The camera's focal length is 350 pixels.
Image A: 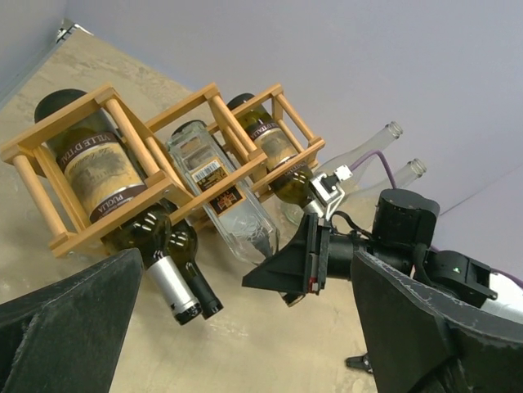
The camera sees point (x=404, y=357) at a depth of 9.4 cm.
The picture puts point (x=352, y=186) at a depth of 70.5 cm.
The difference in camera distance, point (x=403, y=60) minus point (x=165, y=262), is 43.3 cm.
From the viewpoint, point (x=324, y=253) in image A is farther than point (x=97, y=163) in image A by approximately 6.4 cm.
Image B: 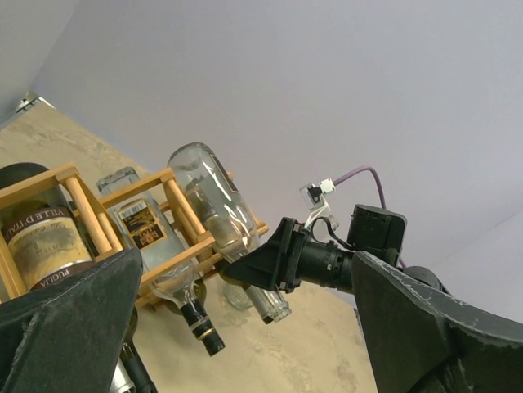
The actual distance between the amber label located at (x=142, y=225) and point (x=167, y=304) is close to 15.9 cm.
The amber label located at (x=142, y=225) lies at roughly 51.2 cm from the camera.
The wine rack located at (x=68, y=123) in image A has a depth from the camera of 36.1 cm.
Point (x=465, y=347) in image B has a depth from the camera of 6.7 cm.
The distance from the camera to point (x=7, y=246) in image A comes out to 44.4 cm.
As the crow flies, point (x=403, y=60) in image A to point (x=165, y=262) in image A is 71.9 cm.
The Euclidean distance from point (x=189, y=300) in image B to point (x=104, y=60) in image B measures 57.0 cm.
